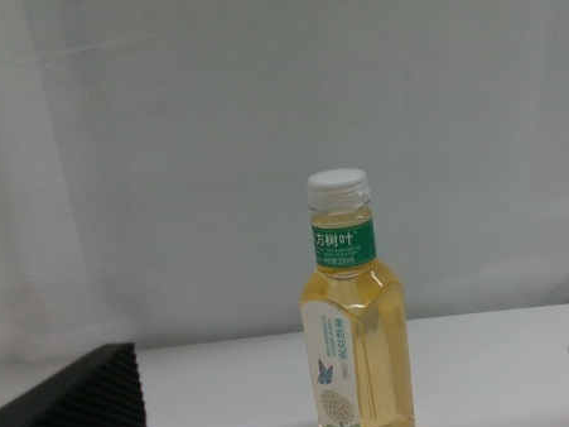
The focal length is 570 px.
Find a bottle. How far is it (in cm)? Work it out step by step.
Location: (351, 302)
Opposite edges: (303, 318), (403, 307)
Span in pixels = √((403 − 303)² + (318 − 307)²) = 101 px
Actual span ≈ 6.7 cm
Distance from the camera = focal length × actual span / span in pixels = 570 × 6.7 / 101 = 37.8 cm
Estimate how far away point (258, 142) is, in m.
0.56
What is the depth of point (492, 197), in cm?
59.0
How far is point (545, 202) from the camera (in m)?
0.60
